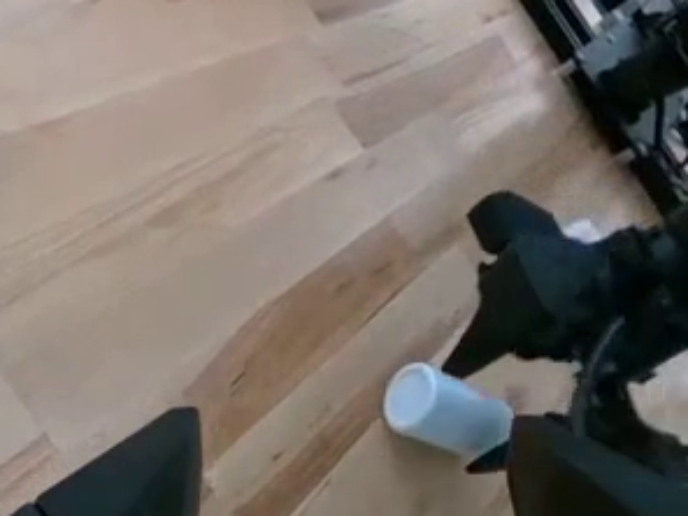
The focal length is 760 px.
Tell me how far into the scene the spot at (500, 424) sits, measured from the camera. Answer in cm. Round it. Leave out the unit.
=> 44
Tell me how far into the scene the spot at (514, 119) sits, measured from the camera. Answer in cm. Round it. Leave out the unit.
=> 69
Tell me how far into the scene the spot at (80, 317) sits, measured from the camera. Answer in cm. Round it. Leave out the unit.
=> 33
Tell me how far into the scene the spot at (447, 80) sits, measured from the camera. Answer in cm. Round it. Leave out the unit.
=> 64
Tell me how far into the scene the spot at (528, 324) sits, measured from the camera. Answer in cm. Round it. Leave out the unit.
=> 33
Tell me how far into the scene the spot at (352, 15) sits, measured from the camera. Answer in cm. Round it. Leave out the unit.
=> 58
Check whether the distance from the camera to the spot at (665, 287) is below 24 cm.
=> No
